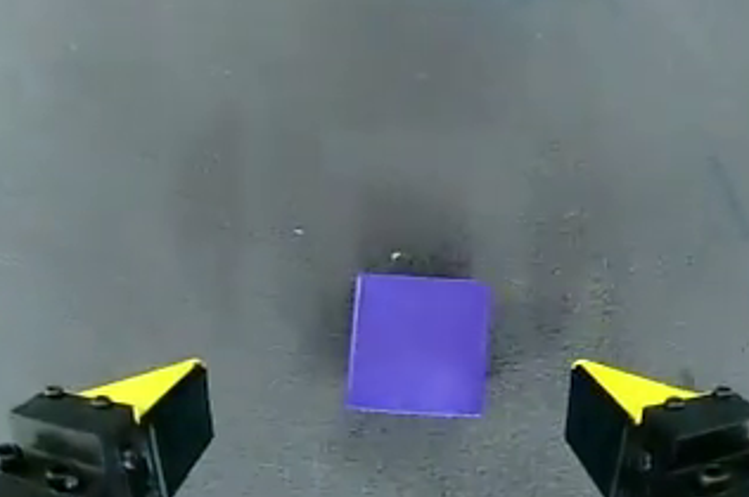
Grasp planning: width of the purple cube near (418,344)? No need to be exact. 3 cm.
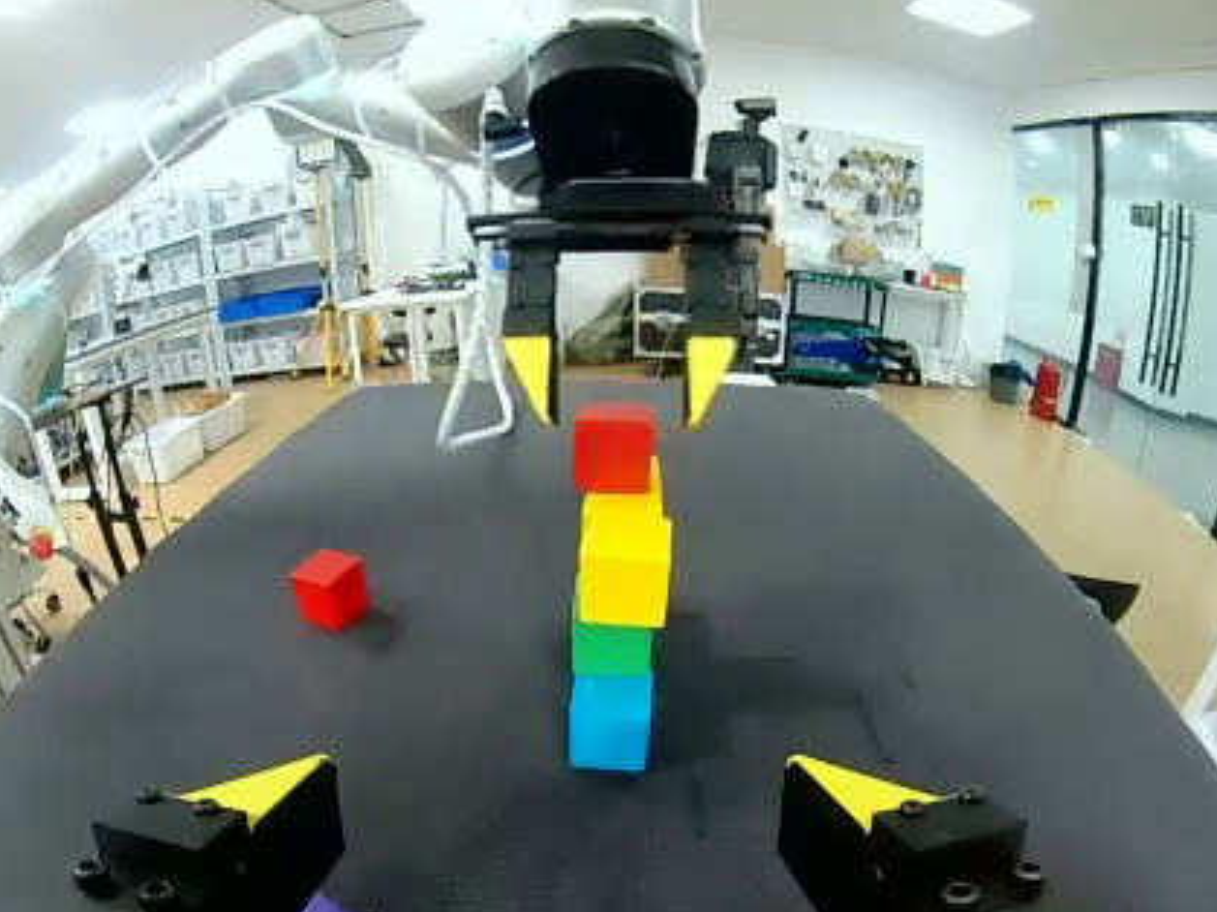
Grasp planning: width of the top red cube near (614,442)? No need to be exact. 3 cm.
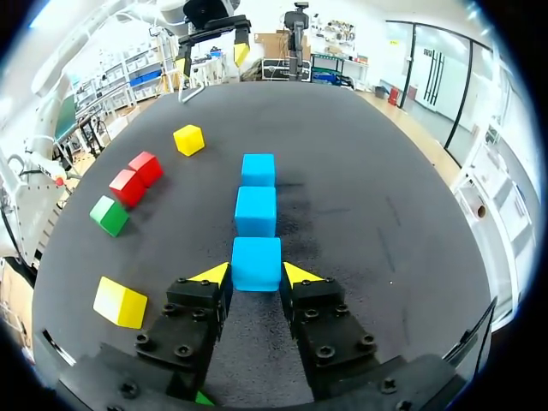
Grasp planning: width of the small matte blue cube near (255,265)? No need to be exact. 3 cm.
